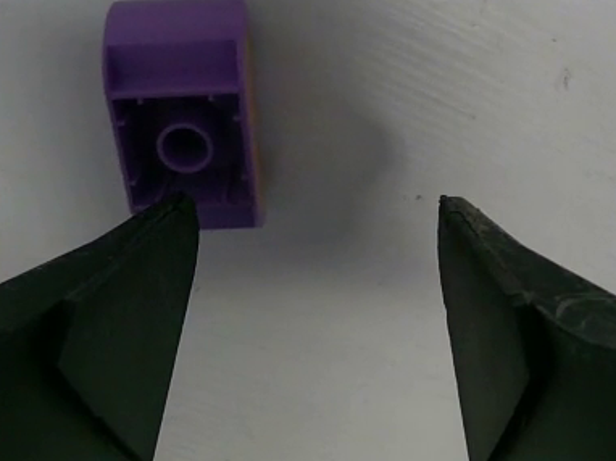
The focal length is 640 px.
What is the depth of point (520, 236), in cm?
19.2
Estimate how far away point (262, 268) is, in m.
0.194
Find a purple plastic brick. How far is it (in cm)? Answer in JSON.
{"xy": [176, 55], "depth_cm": 14.0}
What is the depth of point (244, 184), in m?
0.157
